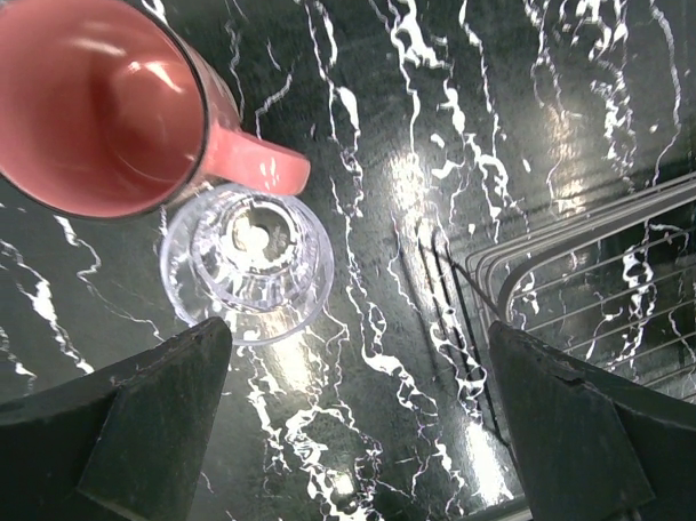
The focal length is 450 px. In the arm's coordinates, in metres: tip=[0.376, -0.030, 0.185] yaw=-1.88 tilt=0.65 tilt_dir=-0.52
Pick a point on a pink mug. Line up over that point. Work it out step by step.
Pink mug: at (97, 101)
Where the gripper would land: (327, 242)
Offset right in the image ≈ -0.132 m
Offset up in the image ≈ 0.087 m
Image right, in the arm's axes = (cos(yaw), sin(yaw)) = (cos(-1.88), sin(-1.88)) = (-0.304, -0.953)
Image up, in the arm's axes = (-sin(yaw), cos(yaw)) = (0.953, -0.304)
Move = offset right * image right + offset up * image up = -0.132 * (-0.304, -0.953) + 0.087 * (0.953, -0.304) = (0.123, 0.099) m
Target = tip + move = (0.376, -0.030) + (0.123, 0.099) = (0.499, 0.069) m
Length of the move = sqrt(0.123^2 + 0.099^2) = 0.158 m
Already lined up (within 0.02 m)? 0.158 >= 0.02, so no
